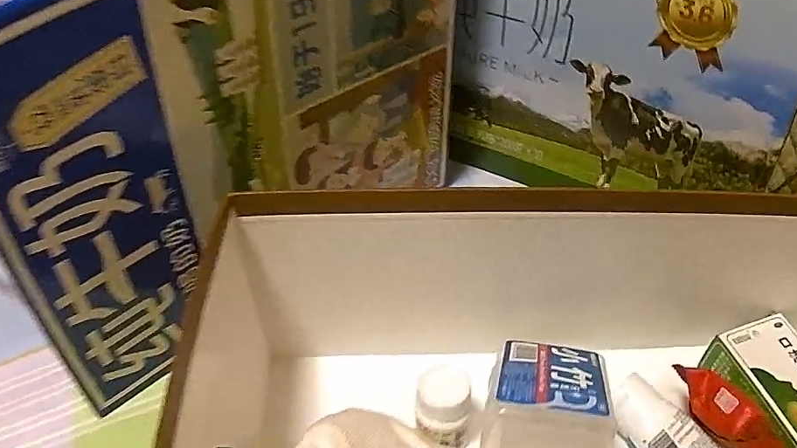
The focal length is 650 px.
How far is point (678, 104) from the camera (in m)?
0.362
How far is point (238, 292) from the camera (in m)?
0.290
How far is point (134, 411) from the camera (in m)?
0.326
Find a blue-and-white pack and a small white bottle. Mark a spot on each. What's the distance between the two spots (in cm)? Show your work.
Blue-and-white pack: pixel (254, 31), depth ≈ 26.3 cm
Small white bottle: pixel (444, 390), depth ≈ 29.2 cm
Difference across the image ≈ 18.0 cm
Depth difference = 29.2 - 26.3 = 2.9 cm
Total distance = √(difference across the image² + depth difference²) = √(18.0² + 2.9²) = 18.2 cm
